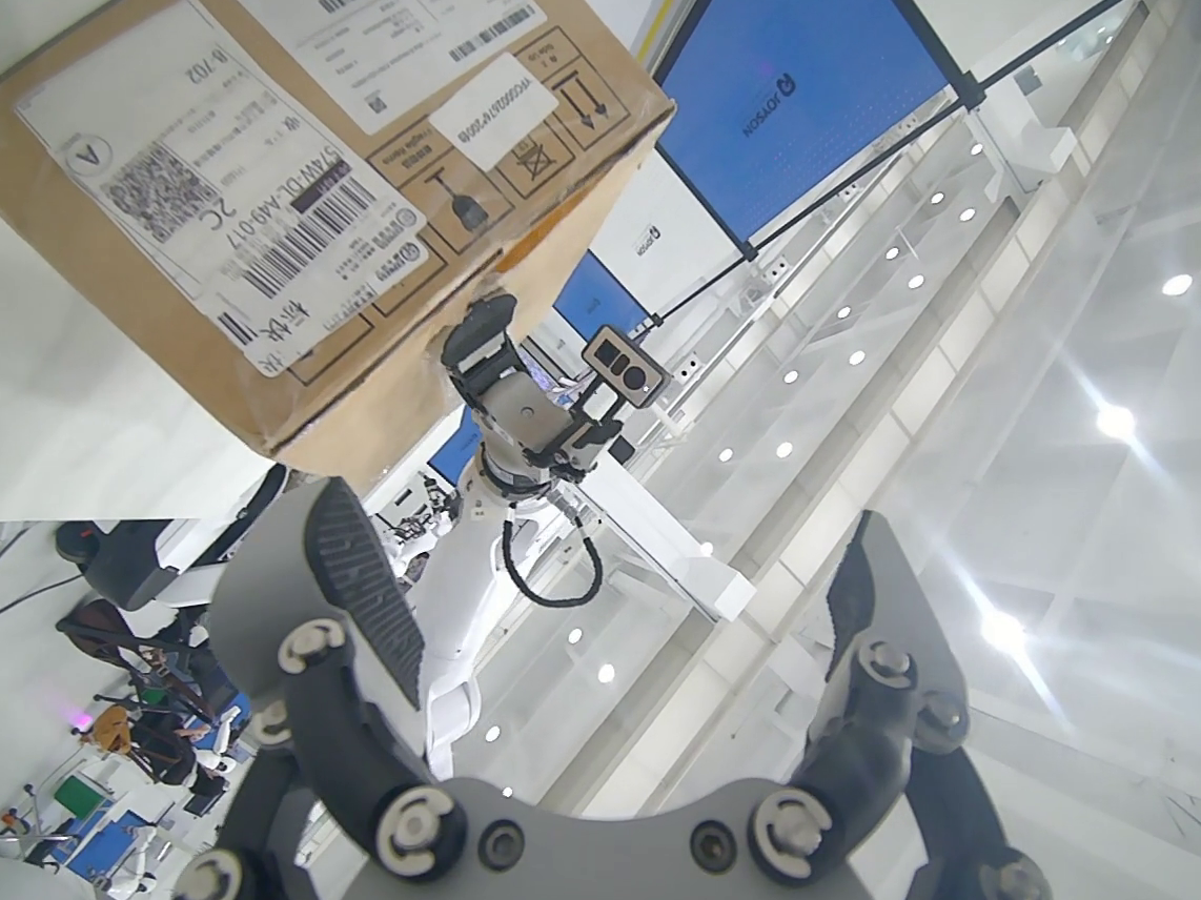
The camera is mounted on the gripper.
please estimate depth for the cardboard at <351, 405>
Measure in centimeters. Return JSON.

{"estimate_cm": 20.3}

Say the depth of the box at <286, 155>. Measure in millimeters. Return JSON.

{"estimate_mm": 175}

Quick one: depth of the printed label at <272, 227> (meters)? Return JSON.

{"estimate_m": 0.174}

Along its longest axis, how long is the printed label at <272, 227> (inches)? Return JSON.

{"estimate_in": 5.0}

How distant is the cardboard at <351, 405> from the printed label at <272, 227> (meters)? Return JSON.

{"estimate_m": 0.068}

